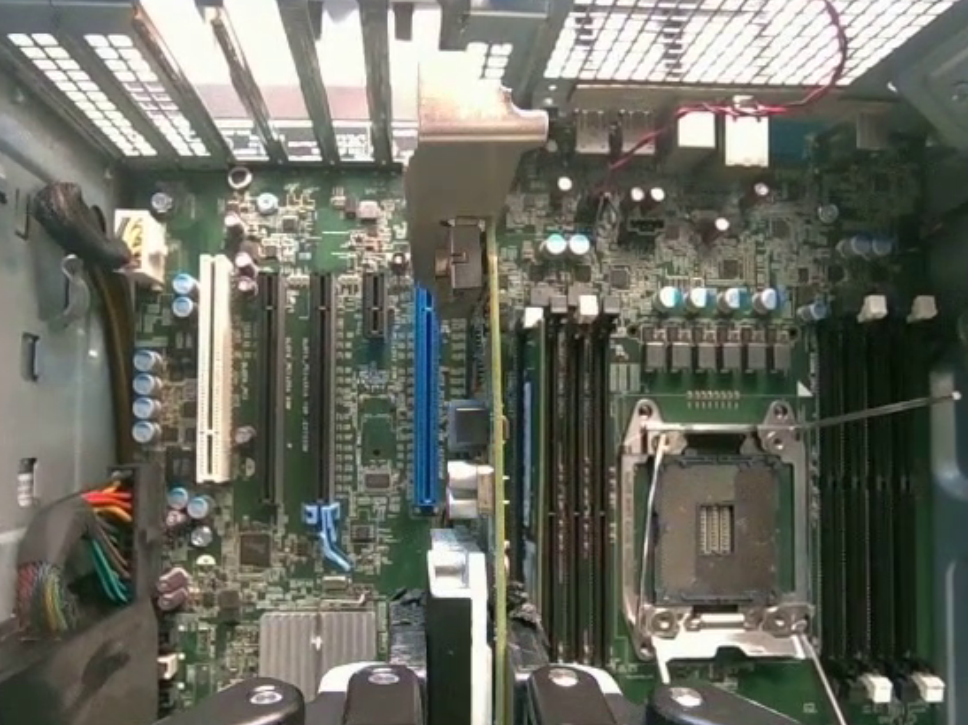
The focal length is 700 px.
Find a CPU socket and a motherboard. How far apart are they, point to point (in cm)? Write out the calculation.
CPU socket: pixel (721, 533), depth: about 27.7 cm
Motherboard: pixel (342, 418), depth: about 27.5 cm
Gap across the image: about 15.8 cm
Depth gap = 27.7 - 27.5 = 0.2 cm
Total distance = sqrt(gap across the image^2 + depth gap^2) = sqrt(15.8^2 + 0.2^2) = 15.8 cm
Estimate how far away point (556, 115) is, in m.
0.260
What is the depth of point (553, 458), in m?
0.274
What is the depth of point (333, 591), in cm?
27.3
